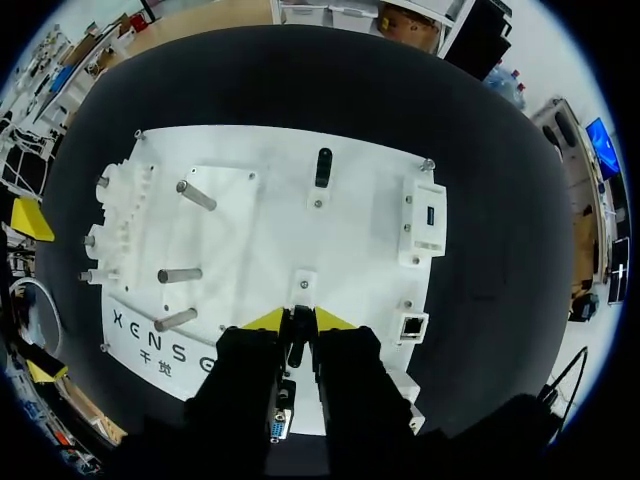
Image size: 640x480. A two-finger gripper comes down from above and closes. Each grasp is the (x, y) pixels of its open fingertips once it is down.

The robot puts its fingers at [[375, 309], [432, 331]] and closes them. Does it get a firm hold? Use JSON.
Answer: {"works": true}

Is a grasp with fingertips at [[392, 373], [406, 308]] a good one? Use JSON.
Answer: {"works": false, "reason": "blocked"}

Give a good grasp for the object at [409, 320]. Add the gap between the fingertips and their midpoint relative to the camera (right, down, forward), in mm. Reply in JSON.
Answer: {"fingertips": [[376, 327], [429, 326]], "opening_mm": 43, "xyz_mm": [66, 64, 126]}

